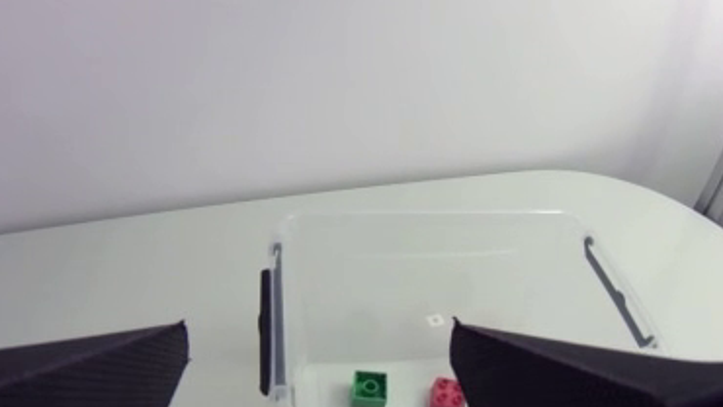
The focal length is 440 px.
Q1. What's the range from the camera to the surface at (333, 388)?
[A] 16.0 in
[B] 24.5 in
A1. [A]

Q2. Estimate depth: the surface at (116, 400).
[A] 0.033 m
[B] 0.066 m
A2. [B]

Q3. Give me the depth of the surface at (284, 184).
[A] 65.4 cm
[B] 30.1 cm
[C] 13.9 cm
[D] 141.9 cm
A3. [A]

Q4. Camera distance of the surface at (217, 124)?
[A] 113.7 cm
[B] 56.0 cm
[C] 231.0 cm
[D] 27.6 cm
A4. [B]

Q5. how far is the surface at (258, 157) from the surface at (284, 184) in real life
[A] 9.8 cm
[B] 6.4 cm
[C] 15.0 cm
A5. [B]

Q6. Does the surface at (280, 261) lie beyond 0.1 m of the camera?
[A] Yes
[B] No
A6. [A]

